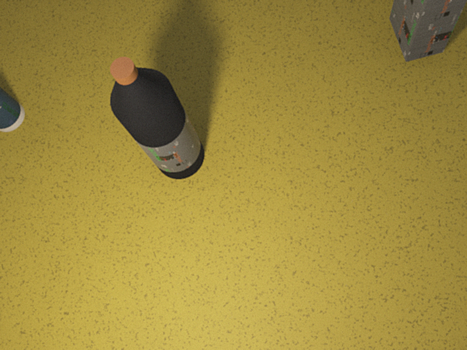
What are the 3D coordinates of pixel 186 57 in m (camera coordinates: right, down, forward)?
(-0.089, -0.222, 0.987)

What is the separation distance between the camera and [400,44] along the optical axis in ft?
3.04

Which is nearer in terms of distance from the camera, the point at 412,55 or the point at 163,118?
the point at 163,118

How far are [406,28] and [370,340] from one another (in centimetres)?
51.1

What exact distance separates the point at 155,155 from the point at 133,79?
0.18 metres

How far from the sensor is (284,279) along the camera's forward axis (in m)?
0.83

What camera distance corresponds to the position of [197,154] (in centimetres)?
87.2

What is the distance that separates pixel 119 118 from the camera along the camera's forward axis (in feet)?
2.29

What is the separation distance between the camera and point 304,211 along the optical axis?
865 millimetres

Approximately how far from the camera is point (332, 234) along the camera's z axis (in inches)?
33.36

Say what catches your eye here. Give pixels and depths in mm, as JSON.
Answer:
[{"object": "bottle", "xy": [155, 119], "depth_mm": 690}]

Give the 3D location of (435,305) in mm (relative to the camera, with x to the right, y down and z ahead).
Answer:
(308, 199, 793)

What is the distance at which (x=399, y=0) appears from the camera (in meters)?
0.88

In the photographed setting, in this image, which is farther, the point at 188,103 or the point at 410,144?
the point at 188,103

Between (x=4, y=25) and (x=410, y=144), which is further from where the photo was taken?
(x=4, y=25)

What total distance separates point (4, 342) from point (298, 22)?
2.505ft

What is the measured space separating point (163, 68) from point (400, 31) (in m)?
0.43

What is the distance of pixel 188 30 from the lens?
3.297ft
